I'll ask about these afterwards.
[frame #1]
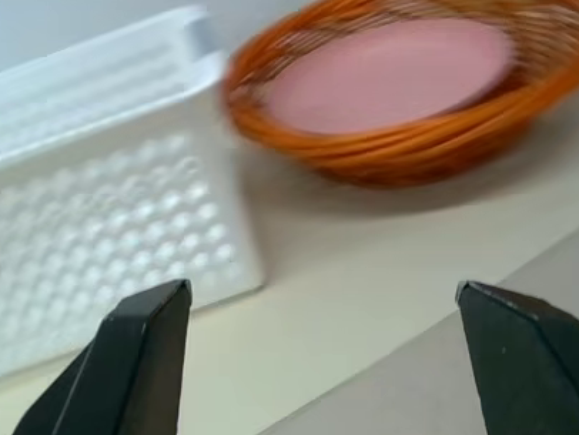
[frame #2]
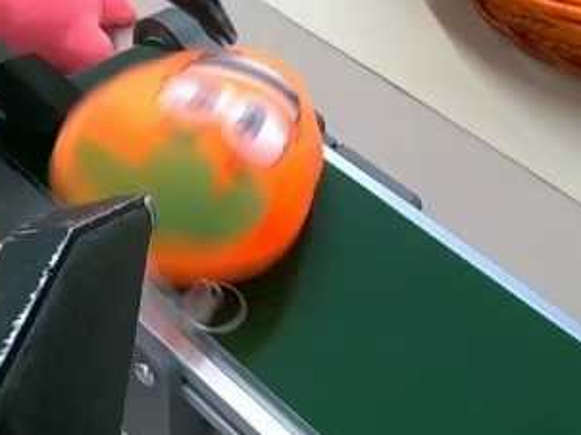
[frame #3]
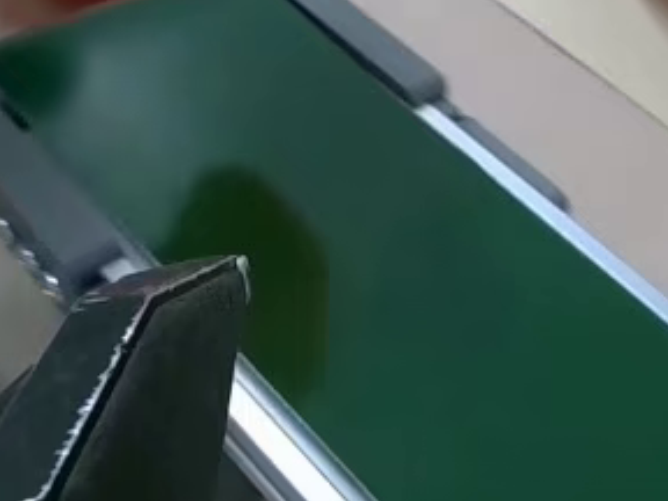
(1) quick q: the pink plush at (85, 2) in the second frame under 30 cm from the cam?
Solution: no
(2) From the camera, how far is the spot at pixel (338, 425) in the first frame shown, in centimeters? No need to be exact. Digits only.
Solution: 25
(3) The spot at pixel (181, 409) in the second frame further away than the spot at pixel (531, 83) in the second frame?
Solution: no
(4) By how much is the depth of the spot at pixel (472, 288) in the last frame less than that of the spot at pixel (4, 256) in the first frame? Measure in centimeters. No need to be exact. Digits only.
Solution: 9
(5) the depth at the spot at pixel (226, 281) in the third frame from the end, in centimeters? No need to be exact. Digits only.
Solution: 33
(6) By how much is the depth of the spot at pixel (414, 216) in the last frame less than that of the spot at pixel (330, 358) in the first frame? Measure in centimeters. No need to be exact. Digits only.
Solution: 7
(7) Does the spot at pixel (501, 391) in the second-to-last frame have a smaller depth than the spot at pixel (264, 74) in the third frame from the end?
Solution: yes
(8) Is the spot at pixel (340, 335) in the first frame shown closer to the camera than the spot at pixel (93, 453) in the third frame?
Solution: no
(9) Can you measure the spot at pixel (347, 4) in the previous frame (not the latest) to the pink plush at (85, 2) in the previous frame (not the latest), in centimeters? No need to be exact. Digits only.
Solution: 15
